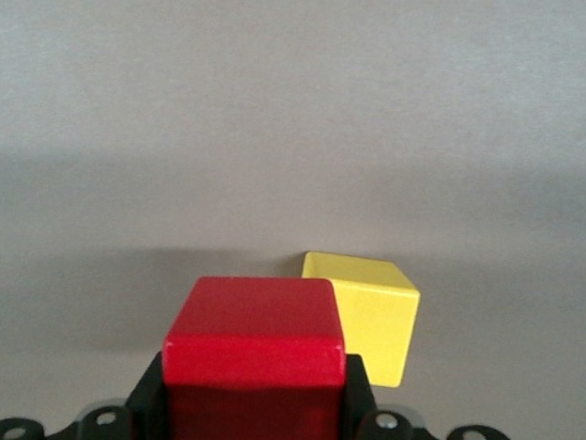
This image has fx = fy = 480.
the depth at the red block @ 249,391?
Roughly 13.7 cm
what is distance of the yellow cube @ 365,314 to the camera
Roughly 22.4 cm
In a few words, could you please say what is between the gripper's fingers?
A red block
The spot at pixel 334,85 is less than 20 cm from camera, true? (yes/no)
No
What's the 3D distance the red block @ 249,391 to the yellow cube @ 365,314?
Roughly 9.8 cm
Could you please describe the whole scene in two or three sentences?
A red block sits between the black gripper fingers at the bottom of the view, with a yellow block just behind it and to the right. The rest of the view is a plain grey surface with soft, darker shadows across it.
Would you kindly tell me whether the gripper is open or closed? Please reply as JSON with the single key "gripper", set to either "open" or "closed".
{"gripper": "closed"}
